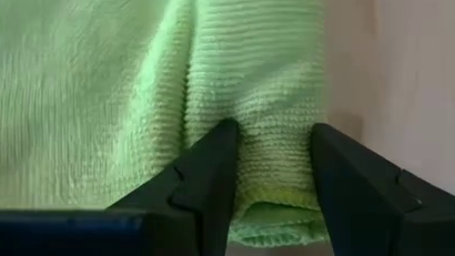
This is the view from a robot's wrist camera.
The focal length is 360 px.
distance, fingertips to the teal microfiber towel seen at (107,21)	7.0cm
